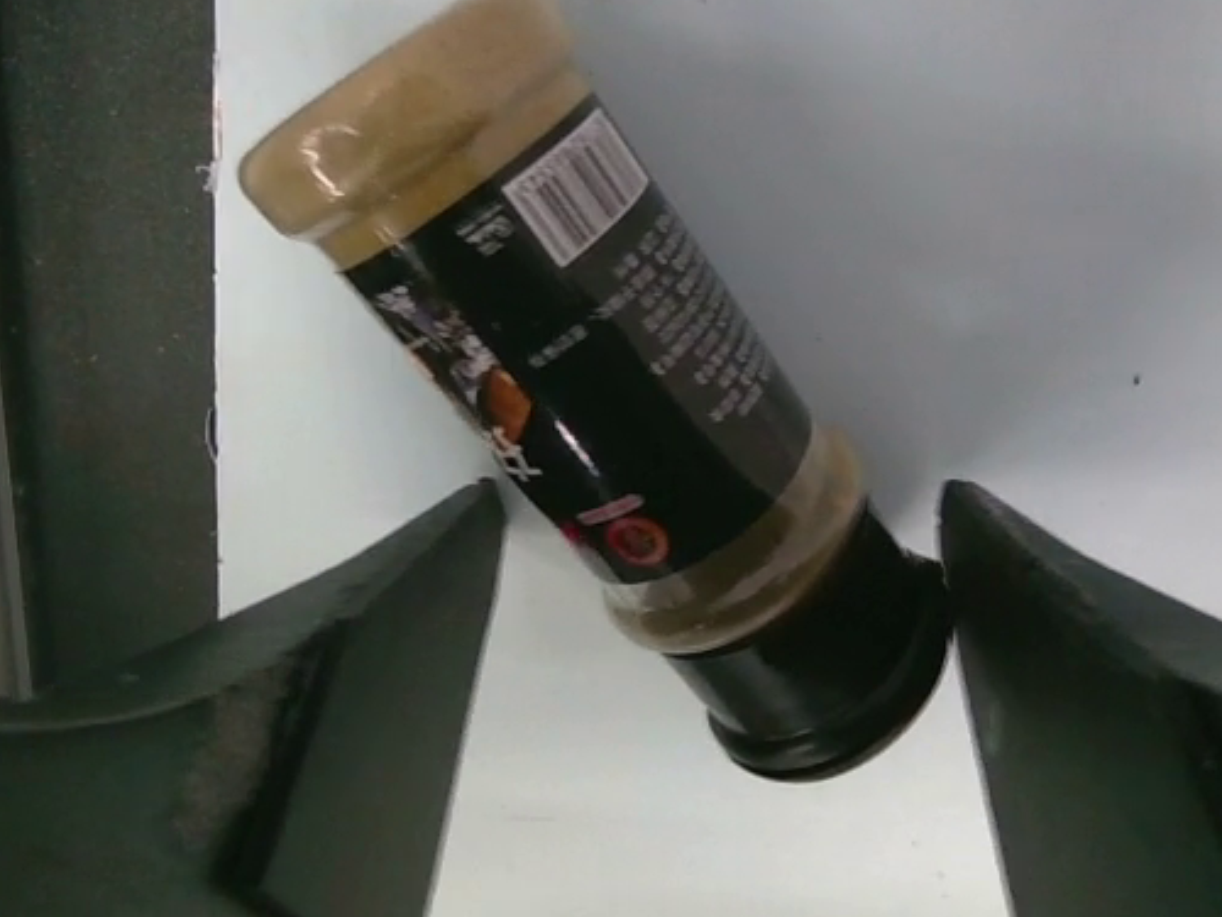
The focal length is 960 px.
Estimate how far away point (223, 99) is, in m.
0.127
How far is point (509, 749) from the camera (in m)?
0.175
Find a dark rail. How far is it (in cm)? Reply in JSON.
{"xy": [84, 275], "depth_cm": 13.7}
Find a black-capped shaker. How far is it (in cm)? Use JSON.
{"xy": [595, 372], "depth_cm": 11.0}
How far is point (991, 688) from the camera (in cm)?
11.3
